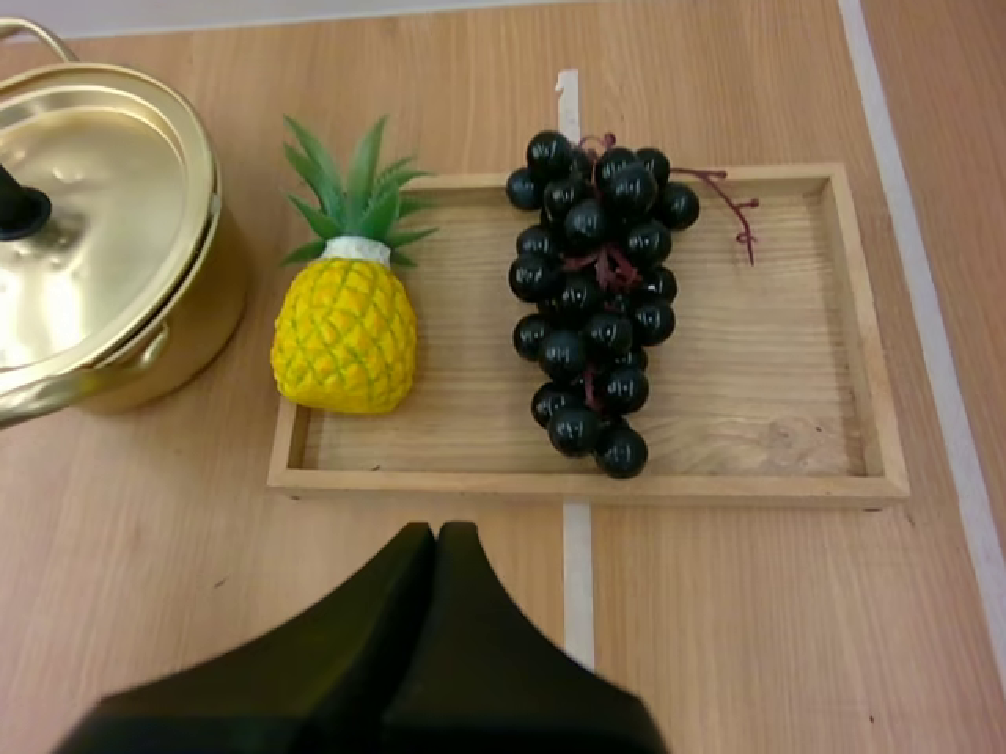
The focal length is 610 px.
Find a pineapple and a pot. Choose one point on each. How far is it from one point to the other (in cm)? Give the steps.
Pineapple: at (343, 344), depth ≈ 23.6 cm
Pot: at (123, 289), depth ≈ 24.6 cm
Gap across the image ≈ 9.6 cm
Depth gap = 24.6 - 23.6 = 1.0 cm
Straight-line distance = √(gap across the image² + depth gap²) = √(9.6² + 1.0²) = 9.7 cm
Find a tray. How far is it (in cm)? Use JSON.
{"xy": [771, 409], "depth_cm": 26.6}
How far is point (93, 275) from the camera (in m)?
0.248
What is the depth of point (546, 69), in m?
0.356
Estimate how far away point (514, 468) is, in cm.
26.8
